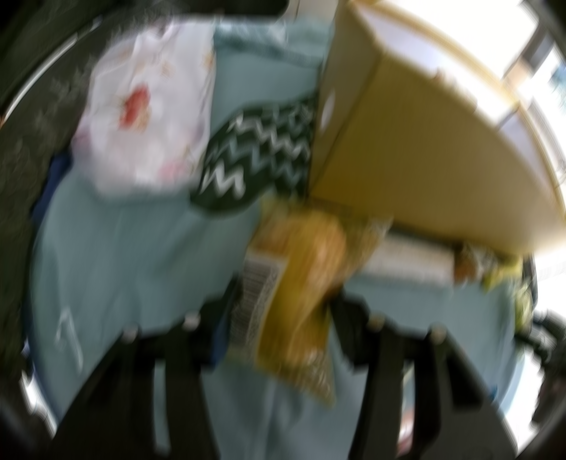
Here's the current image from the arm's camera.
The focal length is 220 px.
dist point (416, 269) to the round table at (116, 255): 21.2 centimetres.
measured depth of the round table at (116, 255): 12.1 centimetres.
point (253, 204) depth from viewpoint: 14.9 centimetres.
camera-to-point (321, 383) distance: 7.3 centimetres.
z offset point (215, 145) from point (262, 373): 4.0 centimetres.
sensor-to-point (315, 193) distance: 12.7 centimetres.
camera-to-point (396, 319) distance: 13.7 centimetres.
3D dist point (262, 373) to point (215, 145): 16.6 centimetres.
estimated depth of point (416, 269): 13.0 centimetres.
